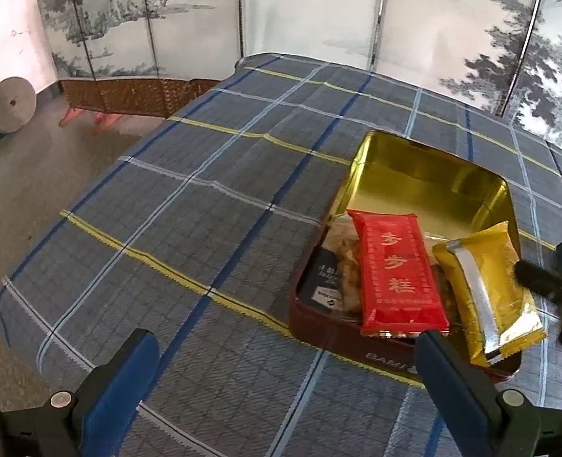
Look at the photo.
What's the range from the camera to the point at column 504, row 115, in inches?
about 33.0 in
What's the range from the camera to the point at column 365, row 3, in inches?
about 32.4 in
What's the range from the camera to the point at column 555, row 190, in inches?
about 14.4 in
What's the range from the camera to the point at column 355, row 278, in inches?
about 8.6 in
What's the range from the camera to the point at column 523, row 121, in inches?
about 32.1 in
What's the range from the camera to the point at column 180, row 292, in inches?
about 9.8 in
